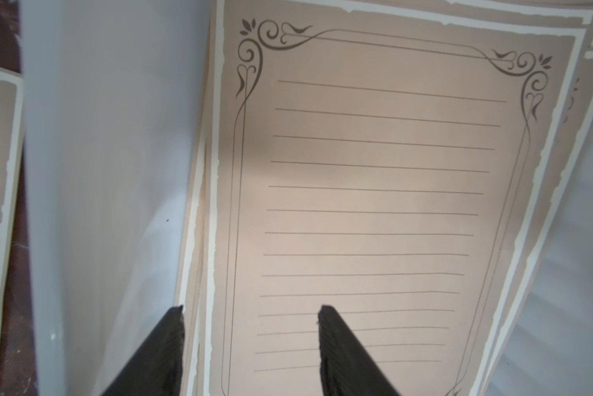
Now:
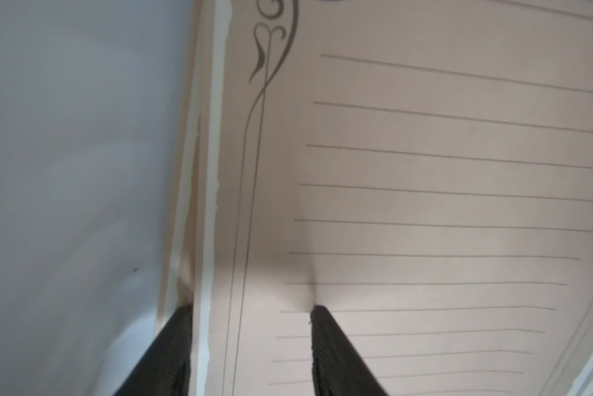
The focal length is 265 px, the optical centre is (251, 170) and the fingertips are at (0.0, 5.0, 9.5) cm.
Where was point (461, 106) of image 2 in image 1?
[371, 109]
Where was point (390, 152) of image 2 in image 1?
[328, 140]
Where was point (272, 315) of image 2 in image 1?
[258, 257]
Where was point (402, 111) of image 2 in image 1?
[333, 113]
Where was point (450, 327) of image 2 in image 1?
[390, 270]
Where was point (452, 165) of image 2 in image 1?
[371, 147]
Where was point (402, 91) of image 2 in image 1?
[331, 101]
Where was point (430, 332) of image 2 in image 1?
[375, 273]
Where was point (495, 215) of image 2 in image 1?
[407, 182]
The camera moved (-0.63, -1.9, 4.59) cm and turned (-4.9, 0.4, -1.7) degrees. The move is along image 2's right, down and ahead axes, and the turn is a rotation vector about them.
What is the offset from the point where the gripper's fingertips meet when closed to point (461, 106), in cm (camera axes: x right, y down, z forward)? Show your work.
In image 1: (371, 109)
Lens distortion: small
Without the rotation = (371, 109) rotated by (4.9, -0.4, 1.7) degrees = (374, 89)
Parallax in x = 374 − 461 = -87 px
Pixels from centre = 374 − 251 = 123 px
Depth = (focal length × move right − pixels from centre × move ahead) ÷ parallax = (265 × (-0.63) − 123 × 4.59) ÷ (-87) = (-166.95 − 564.57) ÷ (-87) = -731.52 ÷ (-87) = 8.4 cm
Right of the camera = (x − centre x) × depth ÷ focal length = (461 − 251) × 8.4 ÷ 265 = 6.7 cm
Down from the camera = (y − centre y) × depth ÷ focal length = (106 − 170) × 8.4 ÷ 265 = -2.0 cm
Offset = (right, down, depth) − fingertips = (6.7, -2.0, 8.4) − (0.0, 5.0, 9.5) = (6.7, -7.0, -1.1) cm
If I closed now, would that point be between the fingertips? no
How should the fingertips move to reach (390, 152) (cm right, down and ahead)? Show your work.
In image 1: (328, 140)
Lens distortion: small
Without the rotation = (328, 140) rotated by (4.9, -0.4, 1.7) degrees = (328, 119)
Parallax in x = 328 − 390 = -62 px
Pixels from centre = 328 − 251 = 77 px
Depth = (focal length × move right − pixels from centre × move ahead) ÷ parallax = (265 × (-0.63) − 77 × 4.59) ÷ (-62) = (-166.95 − 353.43) ÷ (-62) = -520.38 ÷ (-62) = 8.4 cm
Right of the camera = (x − centre x) × depth ÷ focal length = (390 − 251) × 8.4 ÷ 265 = 4.4 cm
Down from the camera = (y − centre y) × depth ÷ focal length = (152 − 170) × 8.4 ÷ 265 = -0.6 cm
Offset = (right, down, depth) − fingertips = (4.4, -0.6, 8.4) − (0.0, 5.0, 9.5) = (4.4, -5.6, -1.1) cm
If I closed now, would that point be between the fingertips? no
